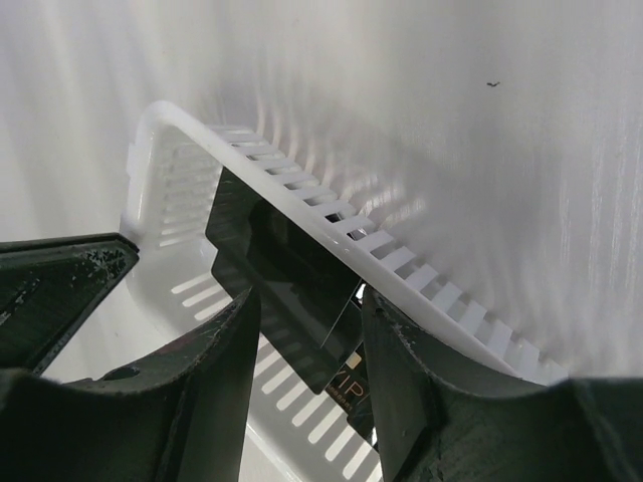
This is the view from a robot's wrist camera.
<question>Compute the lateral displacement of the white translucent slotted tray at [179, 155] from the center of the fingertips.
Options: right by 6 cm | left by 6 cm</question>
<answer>left by 6 cm</answer>
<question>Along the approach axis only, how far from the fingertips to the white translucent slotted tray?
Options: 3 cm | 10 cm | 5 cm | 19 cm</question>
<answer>5 cm</answer>
